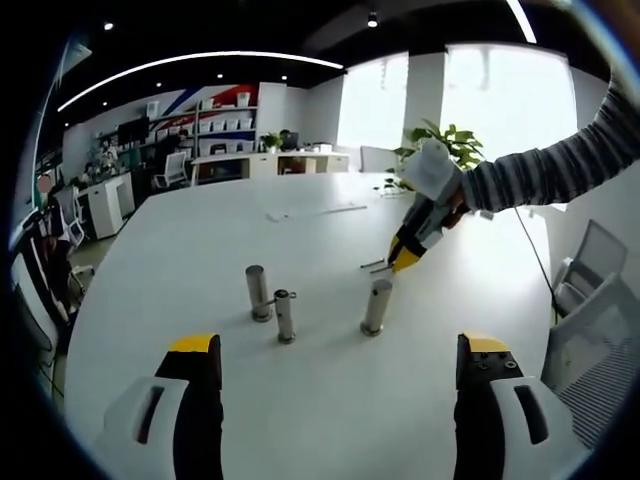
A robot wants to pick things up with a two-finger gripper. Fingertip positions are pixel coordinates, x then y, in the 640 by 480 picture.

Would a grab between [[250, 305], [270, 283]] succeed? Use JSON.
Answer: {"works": true}

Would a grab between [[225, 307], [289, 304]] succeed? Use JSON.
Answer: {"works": false, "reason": "slips"}

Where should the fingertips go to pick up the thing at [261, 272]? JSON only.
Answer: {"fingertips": [[240, 296], [277, 291]]}

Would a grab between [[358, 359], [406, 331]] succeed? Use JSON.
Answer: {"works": false, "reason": "misses"}

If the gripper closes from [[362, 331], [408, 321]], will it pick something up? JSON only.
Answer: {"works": false, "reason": "misses"}

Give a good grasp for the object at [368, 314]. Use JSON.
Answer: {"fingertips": [[356, 306], [395, 307]]}

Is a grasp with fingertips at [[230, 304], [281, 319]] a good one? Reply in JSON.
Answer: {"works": false, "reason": "finger_hits_object"}

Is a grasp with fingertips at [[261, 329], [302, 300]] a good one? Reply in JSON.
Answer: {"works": true}

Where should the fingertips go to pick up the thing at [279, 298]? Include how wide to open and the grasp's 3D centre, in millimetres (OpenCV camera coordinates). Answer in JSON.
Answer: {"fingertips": [[268, 315], [305, 317]], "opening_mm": 36, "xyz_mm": [-45, 69, 189]}

